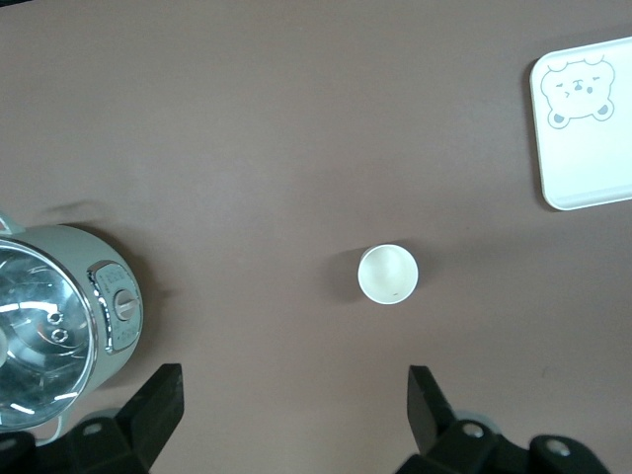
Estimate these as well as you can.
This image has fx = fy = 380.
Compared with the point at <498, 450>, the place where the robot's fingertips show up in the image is higher.
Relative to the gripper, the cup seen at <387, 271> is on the right.
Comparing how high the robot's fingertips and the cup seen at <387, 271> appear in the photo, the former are lower.
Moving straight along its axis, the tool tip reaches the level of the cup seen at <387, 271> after 331 millimeters.
